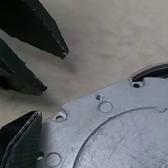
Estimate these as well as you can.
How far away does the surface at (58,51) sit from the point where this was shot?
151 millimeters
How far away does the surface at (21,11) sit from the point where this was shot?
149 millimeters
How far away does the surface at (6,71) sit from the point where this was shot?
126 millimeters
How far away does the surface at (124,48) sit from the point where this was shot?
177 millimeters
